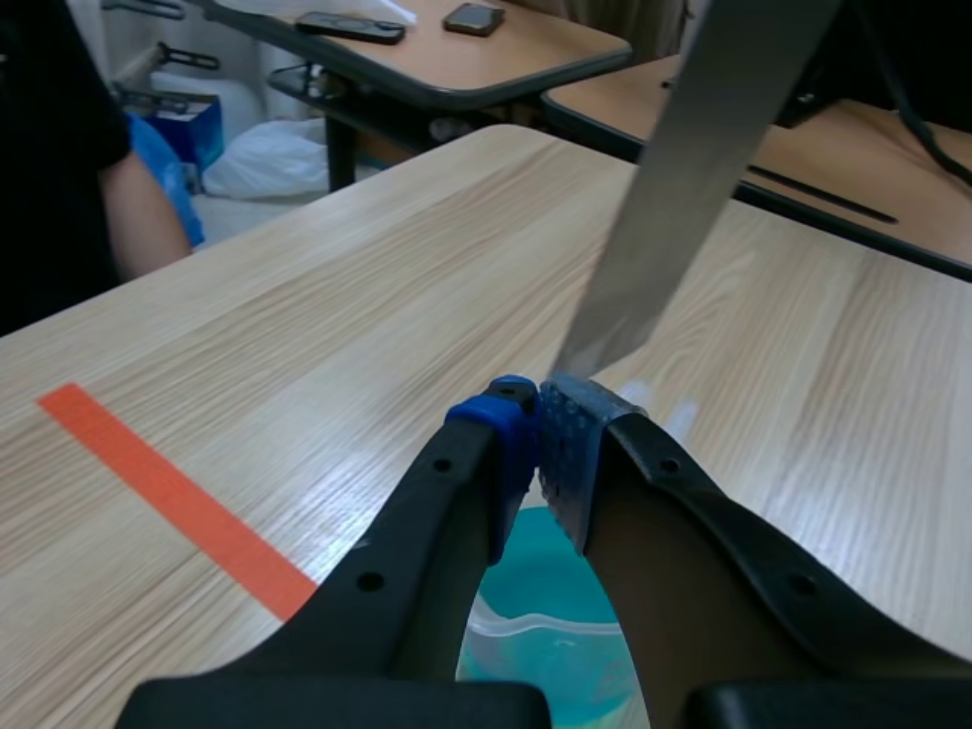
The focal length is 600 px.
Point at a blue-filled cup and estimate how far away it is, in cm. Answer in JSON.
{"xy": [541, 629], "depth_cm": 15.6}
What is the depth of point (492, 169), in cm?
57.7
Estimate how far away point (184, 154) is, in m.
1.75
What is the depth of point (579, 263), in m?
0.47
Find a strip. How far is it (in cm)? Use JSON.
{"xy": [265, 573], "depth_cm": 25.6}
